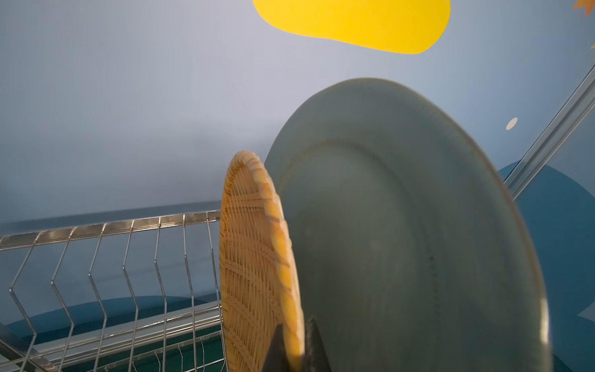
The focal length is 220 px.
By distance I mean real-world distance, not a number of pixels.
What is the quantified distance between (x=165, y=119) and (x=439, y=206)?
265 mm

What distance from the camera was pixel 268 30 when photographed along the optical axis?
0.240m

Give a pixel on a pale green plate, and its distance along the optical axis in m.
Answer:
[392,242], 0.103 m

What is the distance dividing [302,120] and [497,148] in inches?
22.94

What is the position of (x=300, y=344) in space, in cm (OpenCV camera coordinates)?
(0.1, 4.7, 6.8)

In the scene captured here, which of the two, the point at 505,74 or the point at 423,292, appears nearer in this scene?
the point at 423,292

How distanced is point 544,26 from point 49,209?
0.724 meters

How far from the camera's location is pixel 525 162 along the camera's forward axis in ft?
1.975

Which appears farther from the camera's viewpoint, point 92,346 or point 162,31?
point 92,346

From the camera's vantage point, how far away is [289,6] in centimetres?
23.6

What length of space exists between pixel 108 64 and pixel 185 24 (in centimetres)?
7.8

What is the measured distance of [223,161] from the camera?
0.296 metres

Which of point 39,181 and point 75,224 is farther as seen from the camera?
point 75,224

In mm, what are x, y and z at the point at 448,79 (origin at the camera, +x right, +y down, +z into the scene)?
(233, -151, 365)

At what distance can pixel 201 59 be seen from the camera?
9.09 inches

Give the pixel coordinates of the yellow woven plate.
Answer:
[253,260]

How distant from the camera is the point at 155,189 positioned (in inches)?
11.09

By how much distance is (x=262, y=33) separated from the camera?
23.9cm

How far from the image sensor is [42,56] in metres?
0.189
